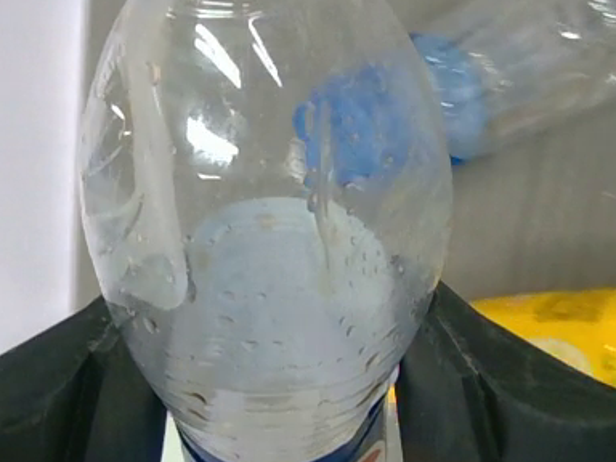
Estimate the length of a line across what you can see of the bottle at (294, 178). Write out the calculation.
Physical size ≈ 5.1 cm
Edges: (81, 178), (449, 178)
Size in the image = 449 - 81 = 368 px
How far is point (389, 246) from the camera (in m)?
0.09
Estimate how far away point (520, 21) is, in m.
0.27
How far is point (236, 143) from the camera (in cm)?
8.1
